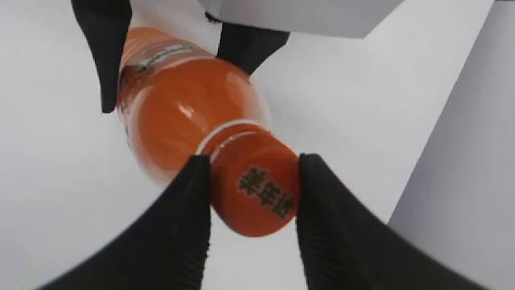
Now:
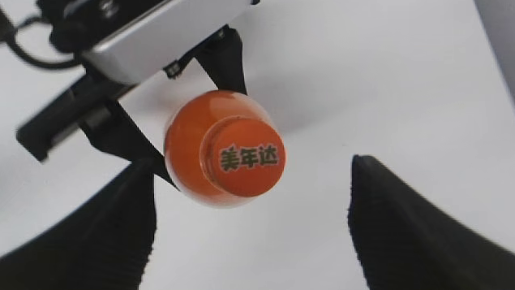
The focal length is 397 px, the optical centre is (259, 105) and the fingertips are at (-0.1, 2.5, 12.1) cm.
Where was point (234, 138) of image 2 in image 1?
[272, 165]
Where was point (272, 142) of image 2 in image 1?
[295, 194]
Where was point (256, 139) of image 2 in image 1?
[287, 183]
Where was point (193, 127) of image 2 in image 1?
[203, 91]
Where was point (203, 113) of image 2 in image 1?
[216, 83]
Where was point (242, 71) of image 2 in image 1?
[259, 64]
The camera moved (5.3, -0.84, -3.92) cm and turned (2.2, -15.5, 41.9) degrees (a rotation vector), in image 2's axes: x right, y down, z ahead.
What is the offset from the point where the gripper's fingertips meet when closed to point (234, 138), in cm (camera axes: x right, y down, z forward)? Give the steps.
Match in image 1: (272, 165)
Lens distortion: small
Without the rotation = (272, 165) rotated by (-2.2, 15.5, -41.9) degrees = (420, 118)
Disparity in x = 420 - 234 = 186 px
Pixels from centre = 420 - 259 = 161 px
Depth = (focal length * move right - pixels from centre * move ahead) / disparity = (397 * 5.3 - 161 * (-3.92)) / 186 = (2104.1 - (-631.12)) / 186 = 2735.22 / 186 = 14.7 cm
Right of the camera = (x - centre x) * depth / focal length = (234 - 259) * 14.7 / 397 = -0.9 cm
Down from the camera = (y - centre y) * depth / focal length = (138 - 105) * 14.7 / 397 = 1.2 cm
Offset = (right, down, depth) - fingertips = (-0.9, 1.2, 14.7) - (-0.1, 2.5, 12.1) = (-0.8, -1.3, 2.6) cm
Between the fingers? no
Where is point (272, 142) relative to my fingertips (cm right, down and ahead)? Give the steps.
Match in image 1: (295, 194)
Lens distortion: small
Without the rotation = (295, 194) rotated by (-2.2, 15.5, -41.9) degrees = (462, 126)
Disparity in x = 462 - 272 = 190 px
Pixels from centre = 462 - 259 = 203 px
Depth = (focal length * move right - pixels from centre * move ahead) / disparity = (397 * 5.3 - 203 * (-3.92)) / 190 = (2104.1 - (-795.76)) / 190 = 2899.86 / 190 = 15.3 cm
Right of the camera = (x - centre x) * depth / focal length = (272 - 259) * 15.3 / 397 = 0.5 cm
Down from the camera = (y - centre y) * depth / focal length = (142 - 105) * 15.3 / 397 = 1.4 cm
Offset = (right, down, depth) - fingertips = (0.5, 1.4, 15.3) - (-0.1, 2.5, 12.1) = (0.6, -1.1, 3.2) cm
Between the fingers? no
